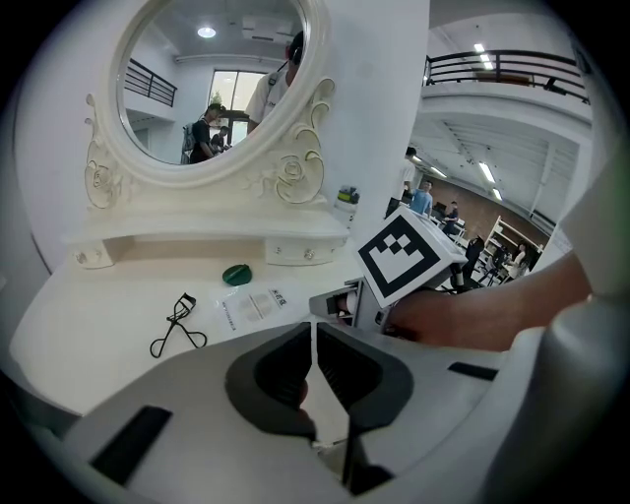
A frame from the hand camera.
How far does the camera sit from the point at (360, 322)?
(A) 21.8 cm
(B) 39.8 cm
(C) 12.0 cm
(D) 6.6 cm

C

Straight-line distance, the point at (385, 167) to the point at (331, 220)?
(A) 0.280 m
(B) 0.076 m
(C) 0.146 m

A

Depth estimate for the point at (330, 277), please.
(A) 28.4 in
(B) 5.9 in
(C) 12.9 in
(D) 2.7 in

C

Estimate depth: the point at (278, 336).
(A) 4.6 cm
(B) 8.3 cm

B

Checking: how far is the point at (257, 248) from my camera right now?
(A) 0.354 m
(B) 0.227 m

A

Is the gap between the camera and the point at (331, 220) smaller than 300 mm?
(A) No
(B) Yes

A

